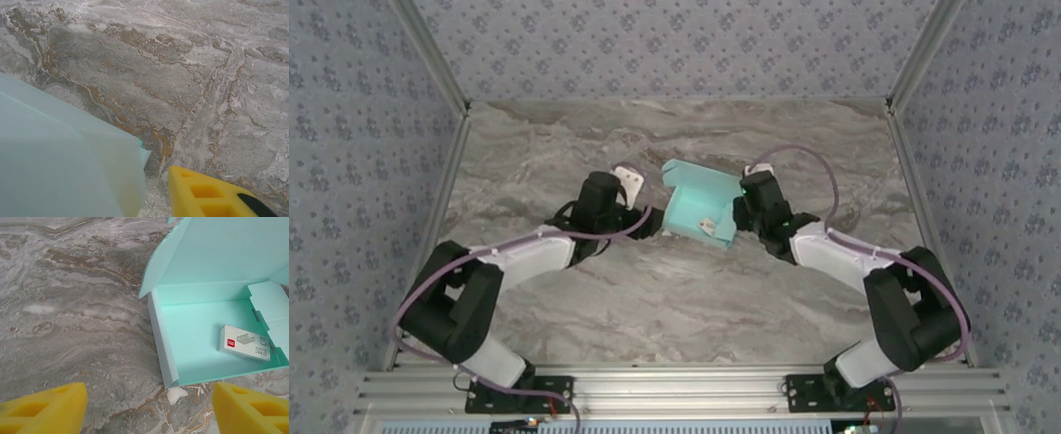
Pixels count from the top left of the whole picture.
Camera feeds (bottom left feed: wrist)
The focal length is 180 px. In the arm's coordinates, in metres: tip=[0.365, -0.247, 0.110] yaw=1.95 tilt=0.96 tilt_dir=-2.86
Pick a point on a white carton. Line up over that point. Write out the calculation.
White carton: pixel (244, 344)
Going straight down, the gripper lands at: (136, 406)
Gap right in the image: about 0.119 m
Gap up in the image: about 0.064 m
Image right, in the arm's axes = (cos(yaw), sin(yaw)) = (cos(1.95), sin(1.95)) = (-0.370, 0.929)
Image up, in the arm's axes = (-sin(yaw), cos(yaw)) = (-0.929, -0.370)
Move = gap right * image right + gap up * image up = 0.119 * (-0.370, 0.929) + 0.064 * (-0.929, -0.370) = (-0.103, 0.087) m
Goal = tip + move = (0.365, -0.247) + (-0.103, 0.087) = (0.262, -0.160) m
Distance to move = sqrt((-0.103)^2 + 0.087^2) = 0.135 m
Lined up to begin with (within 0.02 m)? 0.135 >= 0.02, so no
